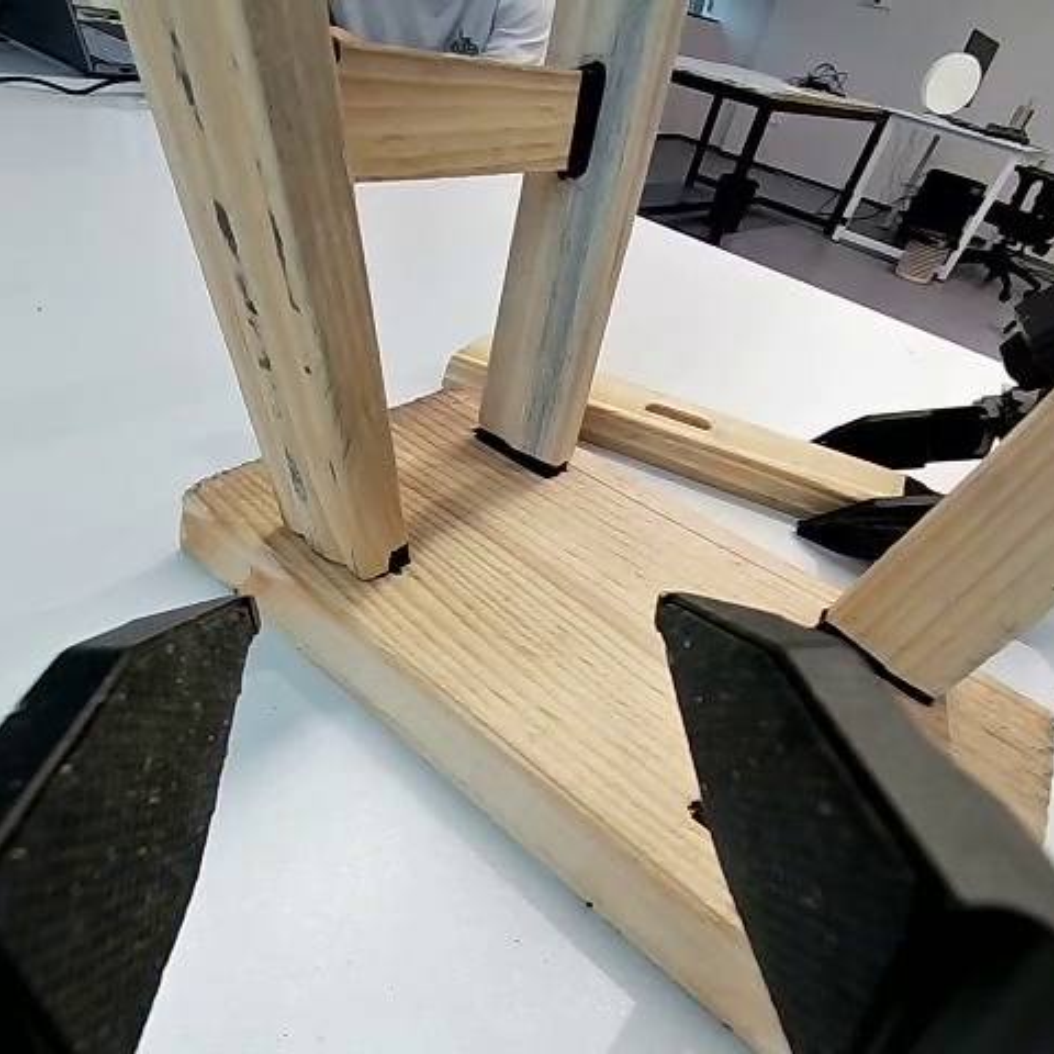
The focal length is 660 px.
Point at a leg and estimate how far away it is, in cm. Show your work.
Position in the image: (572, 220)
Endpoints: (518, 212), (627, 237)
Size in the image = √((627 − 518)² + (237 − 212)²) = 112 px
True size ≈ 3.7 cm
Distance from the camera = focal length × true size ÷ size in the image = 660 × 3.7 ÷ 112 = 21.8 cm
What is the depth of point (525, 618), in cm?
19.6
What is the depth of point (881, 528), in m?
0.27
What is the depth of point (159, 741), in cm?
7.2
